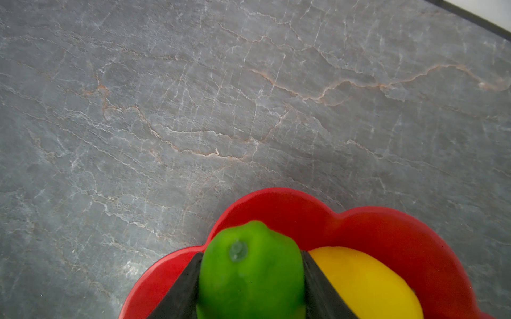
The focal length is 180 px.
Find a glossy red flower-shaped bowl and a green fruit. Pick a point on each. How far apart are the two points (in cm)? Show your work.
Glossy red flower-shaped bowl: at (380, 231), depth ≈ 11.3 cm
Green fruit: at (251, 277), depth ≈ 6.5 cm
Offset across the image ≈ 8.3 cm
Depth offset = 11.3 − 6.5 = 4.8 cm
Straight-line distance = √(offset across the image² + depth offset²) = √(8.3² + 4.8²) = 9.6 cm
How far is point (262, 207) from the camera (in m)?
0.121
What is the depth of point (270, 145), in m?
0.178
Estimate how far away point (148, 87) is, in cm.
19.8
